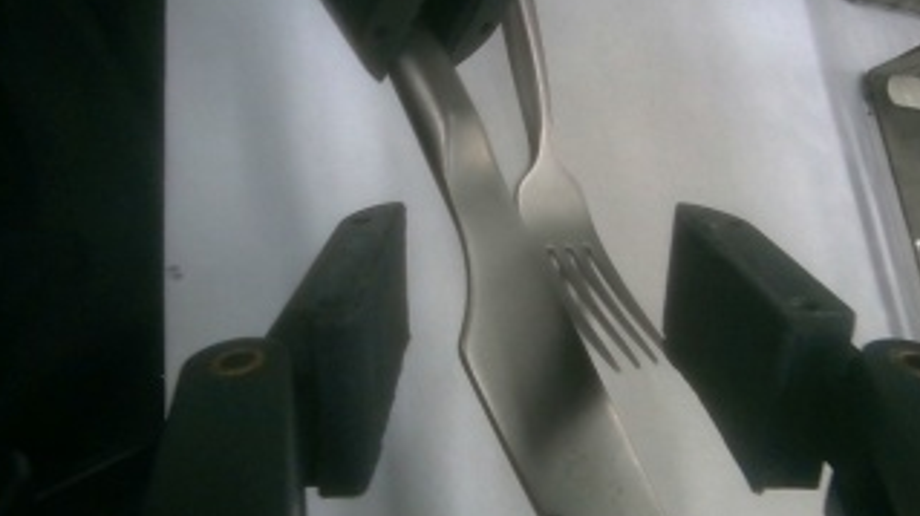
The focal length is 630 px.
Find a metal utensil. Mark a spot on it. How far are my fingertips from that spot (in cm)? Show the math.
Where the fingertips would meet: pixel (530, 245), depth ≈ 11.2 cm
Metal utensil: pixel (529, 367), depth ≈ 9.6 cm
Ahead = object depth − fingertip depth = 9.6 − 11.2 = -1.6 cm
Right of the fingertips ≈ -0.1 cm
Down from the fingertips ≈ 1.8 cm
Distance = √(ahead² + right² + down²) = √((-1.6)² + (-0.1)² + 1.8²) = 2.4 cm
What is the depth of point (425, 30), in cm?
11.1
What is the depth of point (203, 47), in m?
0.148
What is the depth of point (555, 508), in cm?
8.7
